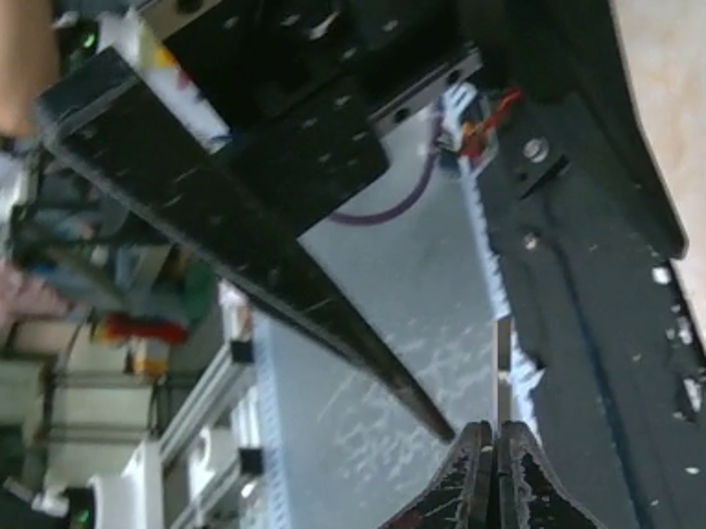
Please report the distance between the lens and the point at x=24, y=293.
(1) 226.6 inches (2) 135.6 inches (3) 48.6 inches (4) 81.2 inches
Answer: 2
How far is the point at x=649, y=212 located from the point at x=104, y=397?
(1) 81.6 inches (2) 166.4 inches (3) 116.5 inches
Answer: 2
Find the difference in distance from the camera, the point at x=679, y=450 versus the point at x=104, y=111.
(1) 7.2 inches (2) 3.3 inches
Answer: 1
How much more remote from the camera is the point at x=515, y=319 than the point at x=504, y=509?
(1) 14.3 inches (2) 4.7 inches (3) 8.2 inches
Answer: 1
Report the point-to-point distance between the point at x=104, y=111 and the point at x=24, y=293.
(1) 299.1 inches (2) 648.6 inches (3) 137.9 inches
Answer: 3
